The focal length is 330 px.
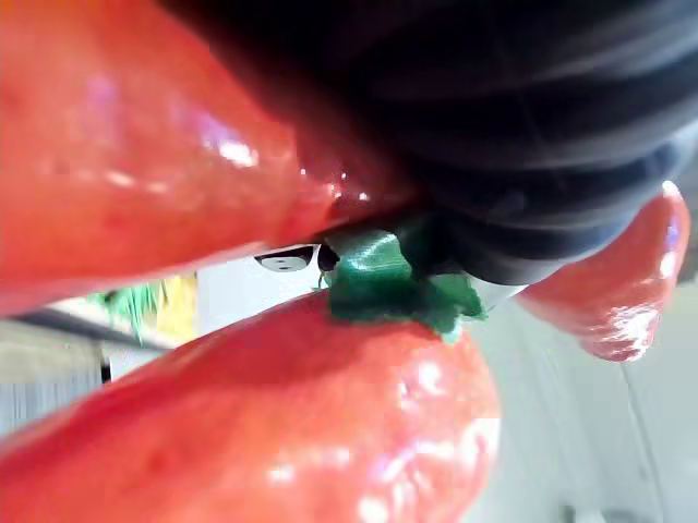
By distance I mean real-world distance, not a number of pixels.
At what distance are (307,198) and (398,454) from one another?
5.5 centimetres

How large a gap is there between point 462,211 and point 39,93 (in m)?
0.066

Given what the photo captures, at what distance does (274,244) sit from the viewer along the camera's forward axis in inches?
2.73

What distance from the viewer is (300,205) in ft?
0.200

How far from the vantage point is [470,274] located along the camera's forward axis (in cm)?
8.0

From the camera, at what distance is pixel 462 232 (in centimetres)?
7.0

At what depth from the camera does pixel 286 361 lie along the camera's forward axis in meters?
0.070

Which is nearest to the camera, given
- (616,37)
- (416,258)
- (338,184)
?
(616,37)

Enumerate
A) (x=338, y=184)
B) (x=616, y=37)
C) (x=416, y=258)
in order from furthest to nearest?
(x=416, y=258)
(x=338, y=184)
(x=616, y=37)

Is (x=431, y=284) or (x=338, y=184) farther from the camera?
(x=431, y=284)

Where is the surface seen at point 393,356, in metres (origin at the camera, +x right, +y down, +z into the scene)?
(0.008, 0.019, 0.075)

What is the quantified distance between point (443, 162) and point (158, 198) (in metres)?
0.048

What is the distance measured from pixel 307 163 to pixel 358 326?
0.039 metres

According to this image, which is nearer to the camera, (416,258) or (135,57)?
(135,57)

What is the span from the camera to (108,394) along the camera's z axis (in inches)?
2.69

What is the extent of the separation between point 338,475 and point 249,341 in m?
0.033

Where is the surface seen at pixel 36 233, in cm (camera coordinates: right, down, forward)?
(-4.2, -0.5, 4.3)

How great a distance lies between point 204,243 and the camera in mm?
59

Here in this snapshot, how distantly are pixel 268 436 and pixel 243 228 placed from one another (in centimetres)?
3.9

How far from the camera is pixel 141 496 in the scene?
55 mm

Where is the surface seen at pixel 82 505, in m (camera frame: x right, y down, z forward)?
(-0.045, 0.038, 0.053)

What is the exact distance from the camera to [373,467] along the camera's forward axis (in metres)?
0.065

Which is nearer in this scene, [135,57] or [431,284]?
[135,57]
